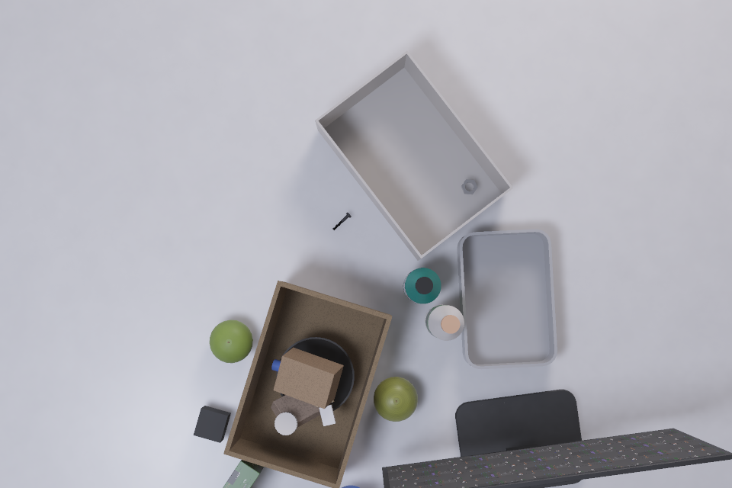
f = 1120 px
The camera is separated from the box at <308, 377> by 6 feet.
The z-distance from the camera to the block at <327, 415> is 6 feet.
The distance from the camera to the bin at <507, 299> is 7 feet.
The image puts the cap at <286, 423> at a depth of 6 feet.
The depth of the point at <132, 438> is 7 feet.
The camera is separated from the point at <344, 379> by 7 feet.
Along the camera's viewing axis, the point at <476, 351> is 7 feet out.
